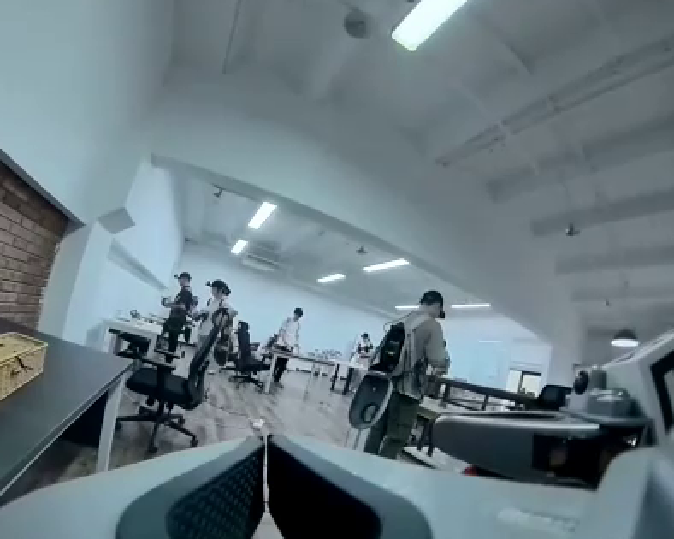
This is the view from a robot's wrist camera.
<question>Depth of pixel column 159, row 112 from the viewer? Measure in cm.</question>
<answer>Maybe 161.7 centimeters.</answer>
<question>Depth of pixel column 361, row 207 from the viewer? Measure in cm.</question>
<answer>Somewhere near 245.6 centimeters.</answer>
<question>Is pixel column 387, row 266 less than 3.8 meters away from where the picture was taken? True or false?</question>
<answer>false</answer>
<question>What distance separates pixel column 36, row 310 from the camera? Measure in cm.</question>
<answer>About 88.3 centimeters.</answer>
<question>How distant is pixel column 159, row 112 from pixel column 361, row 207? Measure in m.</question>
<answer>~1.914 meters</answer>
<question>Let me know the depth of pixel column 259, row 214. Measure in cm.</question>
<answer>388.6 centimeters or so.</answer>
